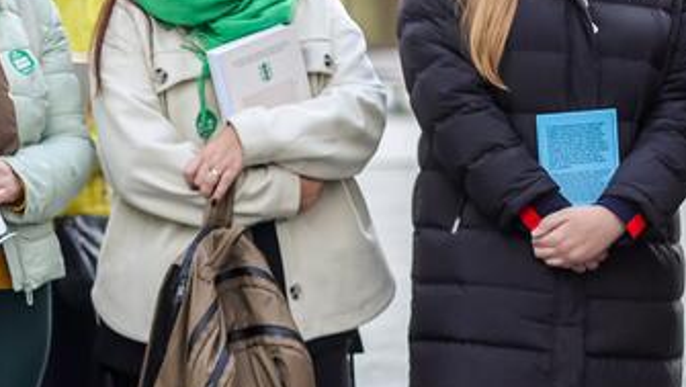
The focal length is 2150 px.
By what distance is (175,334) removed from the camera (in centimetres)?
440

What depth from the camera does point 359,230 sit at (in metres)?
4.70

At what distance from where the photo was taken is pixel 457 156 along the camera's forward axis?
4.47 m

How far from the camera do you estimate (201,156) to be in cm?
448

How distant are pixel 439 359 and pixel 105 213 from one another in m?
1.33

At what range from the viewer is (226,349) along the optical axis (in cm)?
439

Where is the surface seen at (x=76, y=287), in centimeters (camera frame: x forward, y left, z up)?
(548, 68, -24)

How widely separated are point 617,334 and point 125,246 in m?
1.06

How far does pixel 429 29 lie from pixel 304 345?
713 mm

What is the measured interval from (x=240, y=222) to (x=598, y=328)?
2.55 feet

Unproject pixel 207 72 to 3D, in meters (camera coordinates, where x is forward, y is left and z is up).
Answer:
(4.62, 0.29, 0.26)

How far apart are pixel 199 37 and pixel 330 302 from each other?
63cm

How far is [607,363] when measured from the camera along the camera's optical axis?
4.50 m

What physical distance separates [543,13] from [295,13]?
546mm

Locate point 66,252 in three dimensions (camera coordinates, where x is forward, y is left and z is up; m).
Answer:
(5.46, 0.71, -0.15)

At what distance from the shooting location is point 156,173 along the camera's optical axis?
452 centimetres

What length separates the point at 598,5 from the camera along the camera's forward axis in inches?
178

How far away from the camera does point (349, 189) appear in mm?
4741
